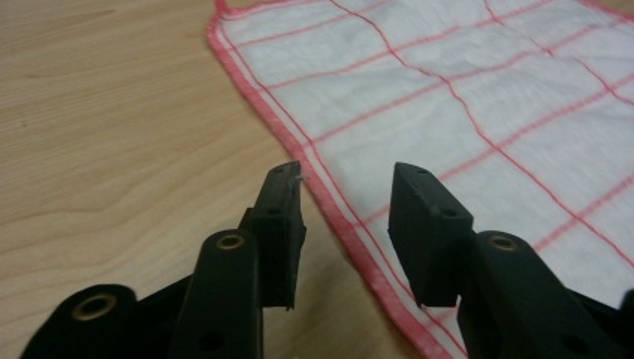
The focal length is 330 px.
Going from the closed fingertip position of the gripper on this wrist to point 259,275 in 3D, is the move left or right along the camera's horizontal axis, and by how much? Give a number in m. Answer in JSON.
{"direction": "left", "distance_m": 0.021}

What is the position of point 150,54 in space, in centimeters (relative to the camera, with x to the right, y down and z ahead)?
(-10.3, -7.7, 19.9)

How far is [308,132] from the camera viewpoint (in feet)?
0.548

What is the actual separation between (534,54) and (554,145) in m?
0.079

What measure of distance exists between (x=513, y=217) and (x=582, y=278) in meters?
0.033

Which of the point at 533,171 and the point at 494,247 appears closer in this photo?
the point at 494,247

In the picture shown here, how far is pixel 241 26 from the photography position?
218mm

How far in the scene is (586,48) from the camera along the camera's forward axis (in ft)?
0.702

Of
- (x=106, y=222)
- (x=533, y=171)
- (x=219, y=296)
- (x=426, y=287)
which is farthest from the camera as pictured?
(x=533, y=171)

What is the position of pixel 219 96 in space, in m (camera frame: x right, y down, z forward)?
(-0.055, -0.046, 0.180)

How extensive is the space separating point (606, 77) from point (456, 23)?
9.7cm

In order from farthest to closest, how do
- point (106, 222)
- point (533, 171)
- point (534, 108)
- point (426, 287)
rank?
point (534, 108) → point (533, 171) → point (106, 222) → point (426, 287)

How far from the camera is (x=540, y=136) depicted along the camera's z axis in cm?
16.9

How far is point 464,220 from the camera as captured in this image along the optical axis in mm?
72

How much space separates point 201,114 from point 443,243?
0.142 meters

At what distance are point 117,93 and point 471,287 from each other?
195 millimetres

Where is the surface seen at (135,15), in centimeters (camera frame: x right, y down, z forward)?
(-12.6, -11.4, 22.3)

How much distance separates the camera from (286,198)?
82 millimetres

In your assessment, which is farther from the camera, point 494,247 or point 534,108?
point 534,108

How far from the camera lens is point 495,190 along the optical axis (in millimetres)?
150

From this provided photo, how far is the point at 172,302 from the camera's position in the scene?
6.4 centimetres

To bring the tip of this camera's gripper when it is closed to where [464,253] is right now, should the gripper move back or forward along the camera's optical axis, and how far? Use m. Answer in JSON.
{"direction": "back", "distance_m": 0.040}

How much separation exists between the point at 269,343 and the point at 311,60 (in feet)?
0.515

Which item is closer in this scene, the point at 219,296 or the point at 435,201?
the point at 219,296

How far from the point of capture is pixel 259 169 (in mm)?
153

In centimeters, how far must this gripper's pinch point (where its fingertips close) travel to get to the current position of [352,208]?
3.0

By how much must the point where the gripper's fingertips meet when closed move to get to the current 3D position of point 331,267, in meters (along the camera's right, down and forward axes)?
(-0.004, 0.027, 0.015)
